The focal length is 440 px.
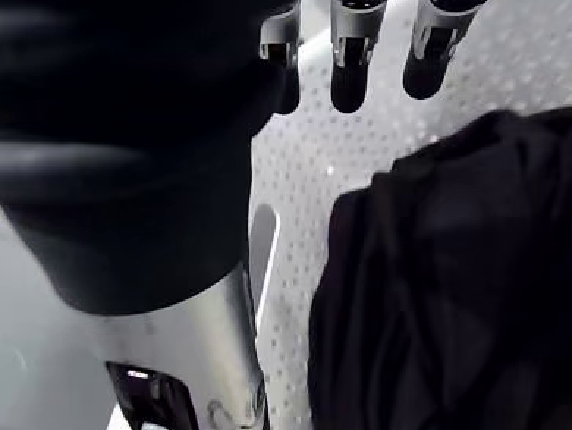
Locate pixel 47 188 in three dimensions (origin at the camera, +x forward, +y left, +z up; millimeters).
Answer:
(52, 27, 3)

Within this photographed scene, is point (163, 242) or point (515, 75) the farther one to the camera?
point (515, 75)

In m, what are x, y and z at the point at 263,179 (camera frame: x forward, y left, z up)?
(0.298, 0.015, 0.024)

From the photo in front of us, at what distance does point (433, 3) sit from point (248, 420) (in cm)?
10.9

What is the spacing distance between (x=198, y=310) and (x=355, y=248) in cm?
20.9

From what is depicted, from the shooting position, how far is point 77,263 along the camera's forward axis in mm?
59

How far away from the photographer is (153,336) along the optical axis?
68 millimetres

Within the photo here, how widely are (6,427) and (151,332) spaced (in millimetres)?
235

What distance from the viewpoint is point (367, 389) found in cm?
21.9

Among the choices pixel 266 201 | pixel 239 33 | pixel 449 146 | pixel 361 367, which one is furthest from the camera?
pixel 266 201

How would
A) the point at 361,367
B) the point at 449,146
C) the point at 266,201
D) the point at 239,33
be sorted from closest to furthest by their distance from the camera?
the point at 239,33 < the point at 361,367 < the point at 449,146 < the point at 266,201

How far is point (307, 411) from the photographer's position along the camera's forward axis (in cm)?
25.0

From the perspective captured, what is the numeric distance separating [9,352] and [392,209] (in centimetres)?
22.9

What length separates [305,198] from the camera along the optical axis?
306 millimetres

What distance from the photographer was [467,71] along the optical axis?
241 millimetres

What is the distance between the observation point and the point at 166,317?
0.066m

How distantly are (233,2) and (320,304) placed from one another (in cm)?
23.8

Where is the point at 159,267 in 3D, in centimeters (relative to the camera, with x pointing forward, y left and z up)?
(6.1, 1.7, -0.7)

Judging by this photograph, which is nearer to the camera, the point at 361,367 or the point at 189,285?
the point at 189,285

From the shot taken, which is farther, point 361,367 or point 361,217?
point 361,217

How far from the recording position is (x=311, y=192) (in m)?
0.308

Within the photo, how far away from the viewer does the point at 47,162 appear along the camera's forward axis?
0.051 m

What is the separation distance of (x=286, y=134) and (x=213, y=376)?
0.236 metres
